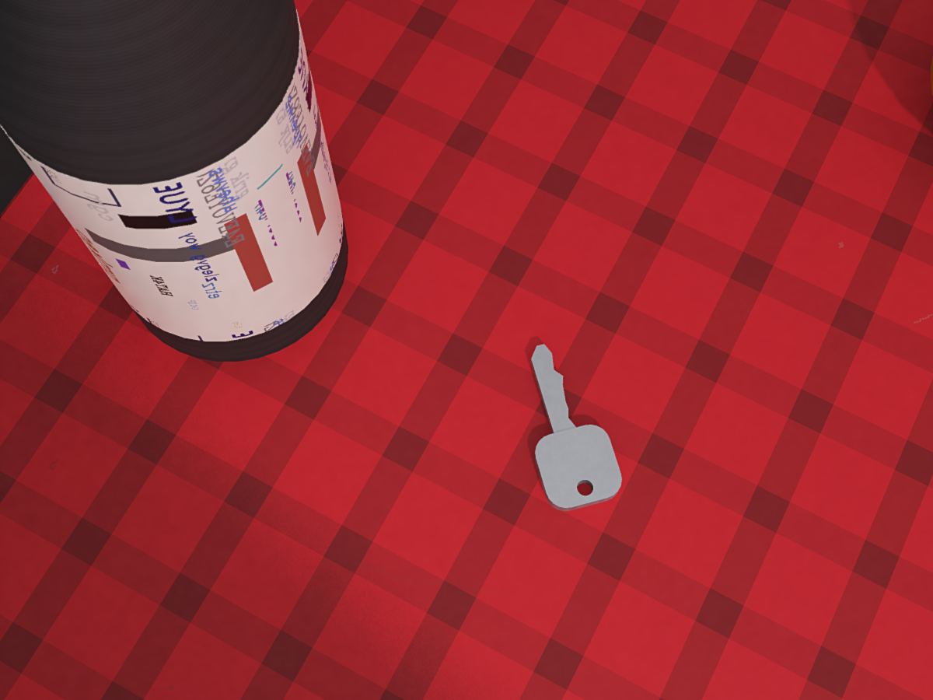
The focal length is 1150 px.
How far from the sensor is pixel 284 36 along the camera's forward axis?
20.4 centimetres

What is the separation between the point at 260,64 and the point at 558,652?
151 millimetres

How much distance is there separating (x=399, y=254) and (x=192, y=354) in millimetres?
60

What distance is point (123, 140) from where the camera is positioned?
0.193 meters

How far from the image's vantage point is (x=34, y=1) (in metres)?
0.177

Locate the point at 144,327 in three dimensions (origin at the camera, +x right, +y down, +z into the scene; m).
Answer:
(-0.084, -0.006, 0.299)

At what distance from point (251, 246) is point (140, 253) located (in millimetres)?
23

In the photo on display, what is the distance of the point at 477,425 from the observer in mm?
289

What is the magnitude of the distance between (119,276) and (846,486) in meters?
0.180

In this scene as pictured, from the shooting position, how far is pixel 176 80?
18.9 cm

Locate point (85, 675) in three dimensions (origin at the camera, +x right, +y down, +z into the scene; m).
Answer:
(-0.089, 0.076, 0.268)

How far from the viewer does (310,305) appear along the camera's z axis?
287mm

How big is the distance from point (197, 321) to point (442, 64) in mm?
110

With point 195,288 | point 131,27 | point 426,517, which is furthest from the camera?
point 426,517

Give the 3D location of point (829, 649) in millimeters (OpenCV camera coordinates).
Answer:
(85, 70, 270)

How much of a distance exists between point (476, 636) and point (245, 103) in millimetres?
137

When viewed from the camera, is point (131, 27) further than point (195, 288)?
No

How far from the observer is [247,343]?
28.5 cm

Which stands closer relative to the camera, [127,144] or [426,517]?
[127,144]

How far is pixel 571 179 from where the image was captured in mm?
314

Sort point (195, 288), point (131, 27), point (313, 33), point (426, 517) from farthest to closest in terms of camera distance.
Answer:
point (313, 33) → point (426, 517) → point (195, 288) → point (131, 27)

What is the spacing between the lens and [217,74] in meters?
0.193
